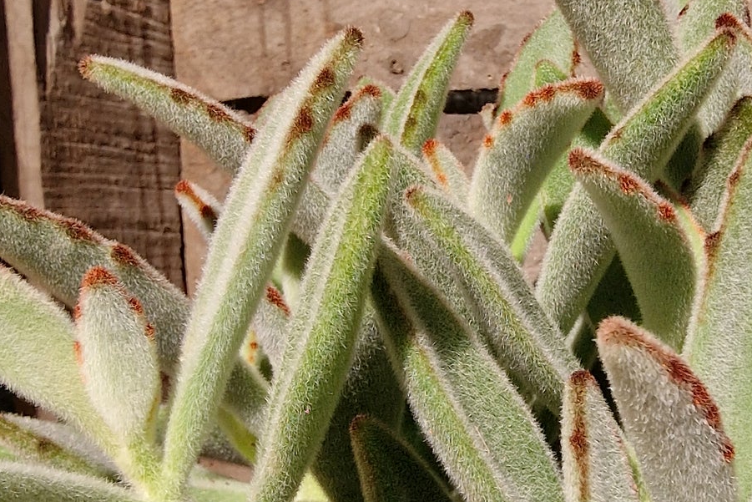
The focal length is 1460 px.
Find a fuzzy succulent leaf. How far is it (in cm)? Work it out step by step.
Location: (251, 244)
Endpoints: (169, 483), (345, 30)
Span in the image = sqrt((345 - 169)^2 + (483 - 30)^2) = 486 px
Real span ≈ 6.6 cm
Distance = focal length * real span / span in the image = 1460 * 6.6 / 486 = 19.8 cm
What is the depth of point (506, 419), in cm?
20.4
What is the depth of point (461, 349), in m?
0.203
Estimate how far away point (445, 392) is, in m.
0.197
